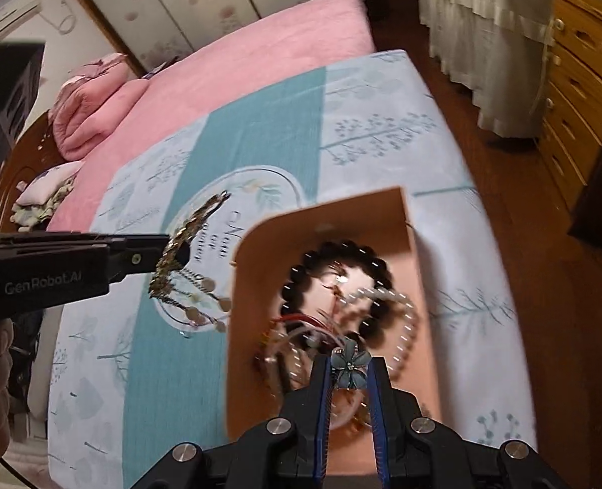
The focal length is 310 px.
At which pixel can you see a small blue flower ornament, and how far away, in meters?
[349,366], 0.118 meters

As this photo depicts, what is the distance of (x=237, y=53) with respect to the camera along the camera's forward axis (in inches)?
48.25

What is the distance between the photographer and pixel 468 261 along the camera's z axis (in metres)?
0.20

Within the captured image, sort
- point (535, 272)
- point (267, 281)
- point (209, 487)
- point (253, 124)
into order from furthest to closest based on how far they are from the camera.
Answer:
point (535, 272), point (253, 124), point (267, 281), point (209, 487)

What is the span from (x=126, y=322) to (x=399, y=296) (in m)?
0.32

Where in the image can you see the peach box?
(414, 228)

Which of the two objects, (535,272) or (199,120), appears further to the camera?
(535,272)

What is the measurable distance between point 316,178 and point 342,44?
2.486ft

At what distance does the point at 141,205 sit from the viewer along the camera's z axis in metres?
0.46

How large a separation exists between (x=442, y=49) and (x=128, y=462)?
1929mm

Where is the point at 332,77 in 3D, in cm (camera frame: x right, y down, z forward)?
(3.9, -26.4, 43.3)

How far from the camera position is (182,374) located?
0.837 feet

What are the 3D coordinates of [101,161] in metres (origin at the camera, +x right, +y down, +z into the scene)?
(-1.013, -0.451, 1.277)

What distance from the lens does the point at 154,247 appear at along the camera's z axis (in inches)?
5.13

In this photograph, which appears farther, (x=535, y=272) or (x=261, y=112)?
(x=535, y=272)

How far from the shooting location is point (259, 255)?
247 millimetres

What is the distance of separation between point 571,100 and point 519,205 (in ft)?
1.43

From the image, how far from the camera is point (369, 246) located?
0.23 metres

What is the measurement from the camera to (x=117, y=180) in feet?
1.99
